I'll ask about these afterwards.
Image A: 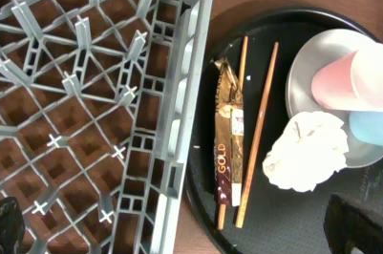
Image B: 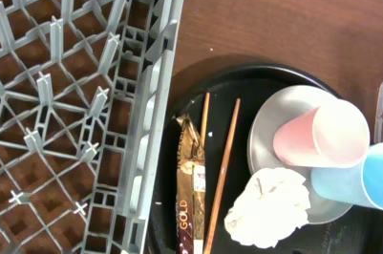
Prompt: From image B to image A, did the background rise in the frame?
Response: yes

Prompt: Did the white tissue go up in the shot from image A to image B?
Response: no

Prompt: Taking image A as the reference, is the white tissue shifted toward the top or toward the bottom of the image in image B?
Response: toward the bottom

